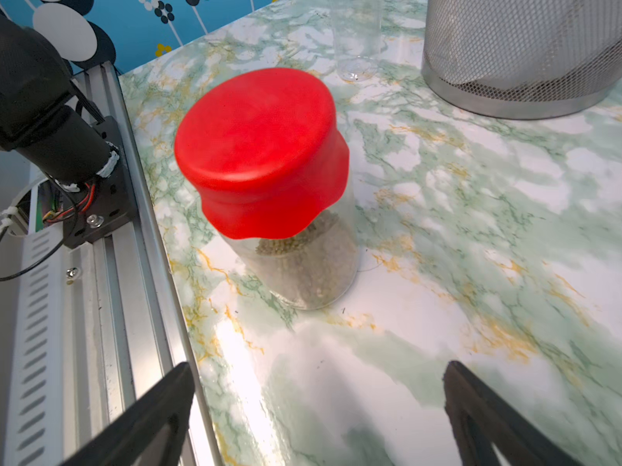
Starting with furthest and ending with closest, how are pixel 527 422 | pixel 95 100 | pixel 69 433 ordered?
1. pixel 95 100
2. pixel 69 433
3. pixel 527 422

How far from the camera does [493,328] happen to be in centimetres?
16.8

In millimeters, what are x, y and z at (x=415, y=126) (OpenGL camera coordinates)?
(108, 103, -267)

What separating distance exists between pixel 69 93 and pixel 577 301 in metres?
0.427

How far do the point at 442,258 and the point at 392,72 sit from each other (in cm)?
23.8

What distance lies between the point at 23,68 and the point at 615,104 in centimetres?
51.0

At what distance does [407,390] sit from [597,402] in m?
0.100

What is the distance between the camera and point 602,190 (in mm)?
203

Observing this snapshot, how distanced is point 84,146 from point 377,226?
290mm

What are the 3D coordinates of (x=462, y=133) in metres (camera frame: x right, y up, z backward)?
(0.147, 0.091, -0.252)

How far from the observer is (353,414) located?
0.513ft

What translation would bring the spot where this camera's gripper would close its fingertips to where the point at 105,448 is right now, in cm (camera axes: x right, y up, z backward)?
(-4.7, 0.4, 3.7)

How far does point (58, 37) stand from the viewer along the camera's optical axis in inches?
16.51

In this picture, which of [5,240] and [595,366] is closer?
[595,366]

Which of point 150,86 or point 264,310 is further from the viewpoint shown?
point 150,86

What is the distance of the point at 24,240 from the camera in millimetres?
269

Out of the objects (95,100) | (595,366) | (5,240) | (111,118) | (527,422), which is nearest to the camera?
(527,422)

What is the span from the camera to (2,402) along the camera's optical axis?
19.3 centimetres

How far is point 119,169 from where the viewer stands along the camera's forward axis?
28.7 centimetres

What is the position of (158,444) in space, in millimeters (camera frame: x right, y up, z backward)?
(-47, -60, -81)

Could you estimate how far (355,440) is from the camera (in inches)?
5.92

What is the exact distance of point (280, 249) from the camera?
11.0cm

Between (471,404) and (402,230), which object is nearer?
(471,404)

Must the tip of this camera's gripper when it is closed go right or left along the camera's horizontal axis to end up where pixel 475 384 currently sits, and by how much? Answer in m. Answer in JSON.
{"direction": "right", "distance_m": 0.050}

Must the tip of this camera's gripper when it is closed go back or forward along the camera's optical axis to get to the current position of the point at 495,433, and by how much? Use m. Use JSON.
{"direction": "back", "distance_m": 0.027}

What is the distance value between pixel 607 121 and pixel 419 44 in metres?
0.216

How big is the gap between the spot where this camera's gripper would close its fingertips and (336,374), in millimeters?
81
